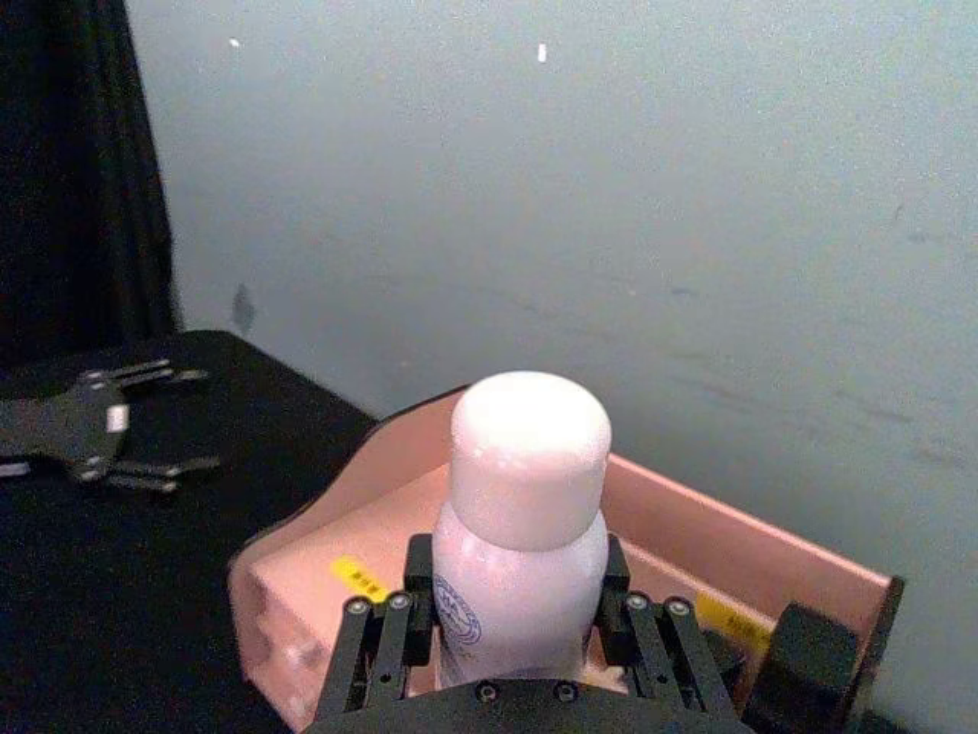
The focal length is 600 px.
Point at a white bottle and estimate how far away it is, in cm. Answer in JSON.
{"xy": [521, 534], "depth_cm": 12.0}
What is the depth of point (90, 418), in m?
0.362
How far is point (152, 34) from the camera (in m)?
0.787
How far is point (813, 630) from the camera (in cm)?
22.9
